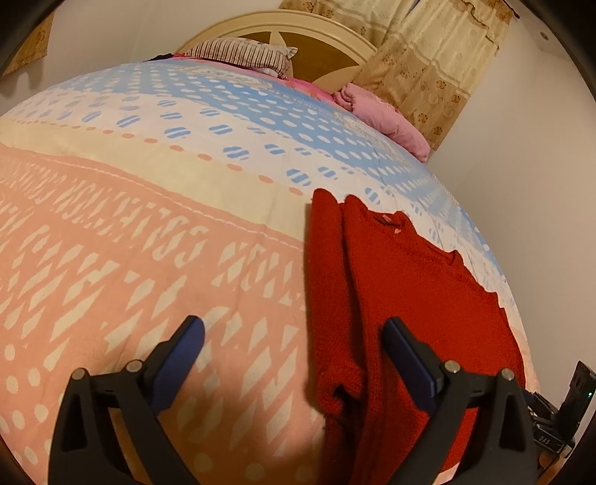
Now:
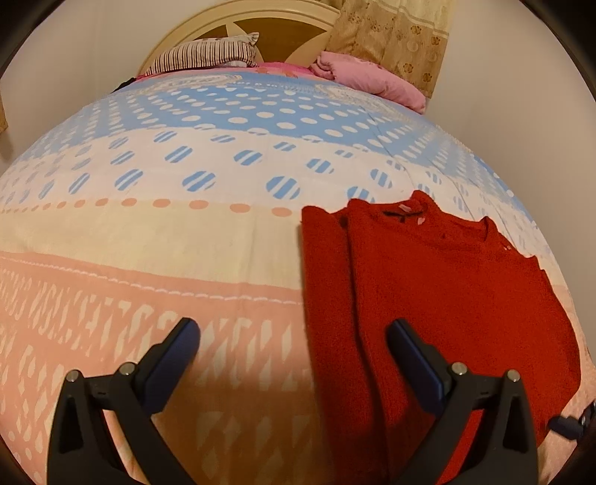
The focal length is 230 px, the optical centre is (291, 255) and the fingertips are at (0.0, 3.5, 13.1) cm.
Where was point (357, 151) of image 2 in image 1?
[357, 172]
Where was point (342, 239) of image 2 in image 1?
[339, 218]
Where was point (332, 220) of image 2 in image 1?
[334, 204]
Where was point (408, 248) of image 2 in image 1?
[384, 241]
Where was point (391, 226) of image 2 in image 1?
[375, 225]
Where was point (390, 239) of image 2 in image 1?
[374, 232]
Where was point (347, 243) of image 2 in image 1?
[342, 221]
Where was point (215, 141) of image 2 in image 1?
[250, 130]
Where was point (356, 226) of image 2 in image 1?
[350, 212]
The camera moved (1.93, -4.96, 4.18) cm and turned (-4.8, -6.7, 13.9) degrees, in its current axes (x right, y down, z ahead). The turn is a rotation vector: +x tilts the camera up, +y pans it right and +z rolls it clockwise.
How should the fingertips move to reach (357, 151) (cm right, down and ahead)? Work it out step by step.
In image 1: (357, 172)
Lens distortion: large, but it mostly cancels out here
With the camera's turn undone = (357, 172) rotated by (4.8, 6.7, -13.9) degrees = (364, 128)
Shift in y = 128 - 151 = -23 px
Pixels from centre = 128 - 255 = -127 px
Depth = (focal length * move down - pixels from centre * move ahead) / shift = (230 * (-4.96) - (-127) * 4.18) / (-23) = (-1140.8 - (-530.86)) / (-23) = -609.94 / (-23) = 26.5 cm
Right of the camera ~ 8.4 cm
Down from the camera ~ -13.4 cm
From the fingertips = (right, down, depth) - fingertips = (8.4, -13.4, 26.5) - (0.0, 3.5, 13.1) = (8.4, -16.9, 13.4) cm
Between the fingers? no
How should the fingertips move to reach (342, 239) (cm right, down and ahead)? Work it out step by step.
In image 1: (339, 218)
Lens distortion: small
With the camera's turn undone = (339, 218) rotated by (4.8, 6.7, -13.9) degrees = (356, 182)
Shift in y = 182 - 239 = -57 px
Pixels from centre = 182 - 255 = -73 px
Depth = (focal length * move down - pixels from centre * move ahead) / shift = (230 * (-4.96) - (-73) * 4.18) / (-57) = (-1140.8 - (-305.14)) / (-57) = -835.66 / (-57) = 14.7 cm
Right of the camera = (x - centre x) * depth / focal length = (342 - 291) * 14.7 / 230 = 3.3 cm
Down from the camera = (y - centre y) * depth / focal length = (239 - 255) * 14.7 / 230 = -1.0 cm
From the fingertips = (right, down, depth) - fingertips = (3.3, -1.0, 14.7) - (0.0, 3.5, 13.1) = (3.3, -4.5, 1.6) cm
Between the fingers? no
